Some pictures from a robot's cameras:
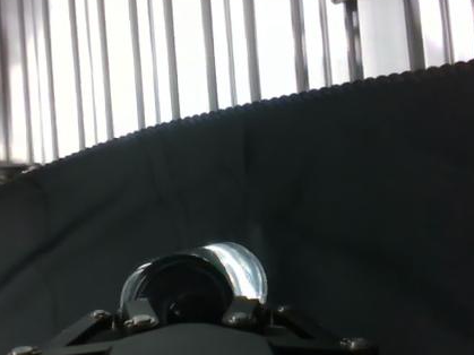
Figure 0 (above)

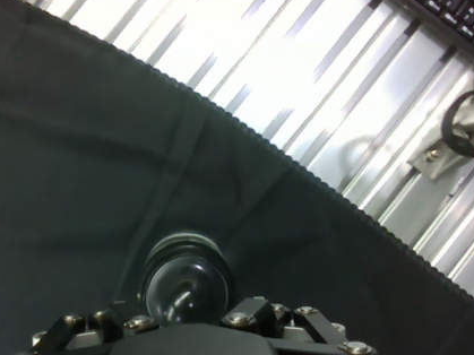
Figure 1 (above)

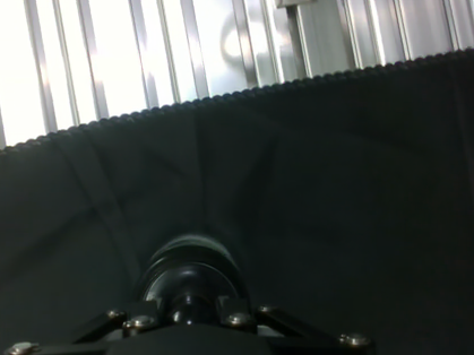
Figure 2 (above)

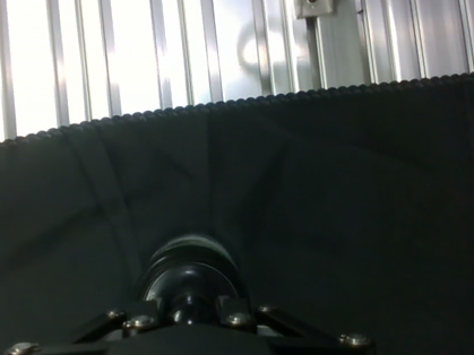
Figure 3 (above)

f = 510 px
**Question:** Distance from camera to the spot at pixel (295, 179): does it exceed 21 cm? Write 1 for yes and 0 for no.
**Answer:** 1

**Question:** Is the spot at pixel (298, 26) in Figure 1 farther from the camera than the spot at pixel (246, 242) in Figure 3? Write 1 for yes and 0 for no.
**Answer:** 1

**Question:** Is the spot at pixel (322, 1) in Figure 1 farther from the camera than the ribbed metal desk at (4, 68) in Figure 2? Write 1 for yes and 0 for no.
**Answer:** 1

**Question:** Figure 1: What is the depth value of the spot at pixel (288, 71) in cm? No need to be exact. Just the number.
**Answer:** 45

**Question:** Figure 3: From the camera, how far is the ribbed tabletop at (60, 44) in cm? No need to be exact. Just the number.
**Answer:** 38

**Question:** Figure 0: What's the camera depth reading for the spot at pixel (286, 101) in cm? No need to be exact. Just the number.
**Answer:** 39

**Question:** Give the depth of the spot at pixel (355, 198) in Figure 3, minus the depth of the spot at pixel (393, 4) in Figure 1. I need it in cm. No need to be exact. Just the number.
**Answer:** -6

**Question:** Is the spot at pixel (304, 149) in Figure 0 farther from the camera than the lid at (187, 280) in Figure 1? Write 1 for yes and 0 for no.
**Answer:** 1

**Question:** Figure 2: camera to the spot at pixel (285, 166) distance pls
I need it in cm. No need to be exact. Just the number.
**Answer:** 39

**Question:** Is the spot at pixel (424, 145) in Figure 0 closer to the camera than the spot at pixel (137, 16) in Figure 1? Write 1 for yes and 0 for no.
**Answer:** 1

